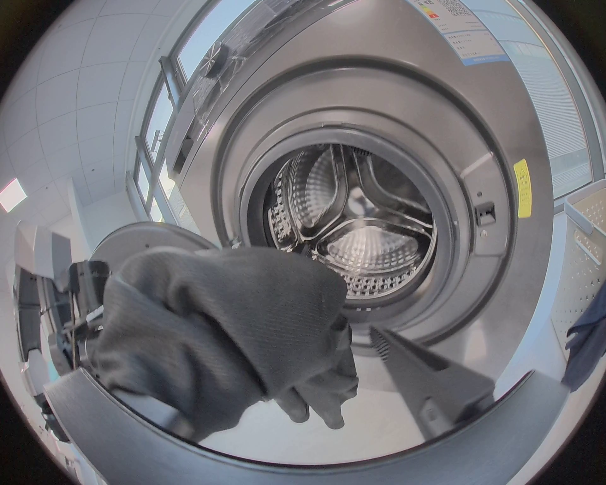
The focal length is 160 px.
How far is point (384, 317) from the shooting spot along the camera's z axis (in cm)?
23.7

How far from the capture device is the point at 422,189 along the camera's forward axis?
0.133m

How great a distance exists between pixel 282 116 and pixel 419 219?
42.1 centimetres

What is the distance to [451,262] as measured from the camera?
14.4cm

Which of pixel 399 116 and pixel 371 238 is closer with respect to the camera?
pixel 399 116

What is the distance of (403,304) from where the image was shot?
0.229m

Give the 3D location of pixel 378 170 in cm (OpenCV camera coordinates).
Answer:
(19.8, -18.9, 39.3)

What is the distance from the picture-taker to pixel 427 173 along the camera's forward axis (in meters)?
0.125

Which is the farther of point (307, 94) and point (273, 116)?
point (273, 116)

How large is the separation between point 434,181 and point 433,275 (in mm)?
111

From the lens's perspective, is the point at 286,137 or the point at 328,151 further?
the point at 328,151

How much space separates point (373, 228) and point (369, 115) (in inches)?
14.93

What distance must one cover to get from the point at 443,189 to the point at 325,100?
0.147 metres

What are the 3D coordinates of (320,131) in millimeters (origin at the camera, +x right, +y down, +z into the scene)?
(17, -114, 151)

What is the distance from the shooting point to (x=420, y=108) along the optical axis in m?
0.102

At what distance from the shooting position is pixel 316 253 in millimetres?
618

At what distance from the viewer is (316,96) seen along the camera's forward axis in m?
0.137

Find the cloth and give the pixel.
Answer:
[226, 321]

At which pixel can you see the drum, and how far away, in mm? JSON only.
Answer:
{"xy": [359, 220], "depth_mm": 474}
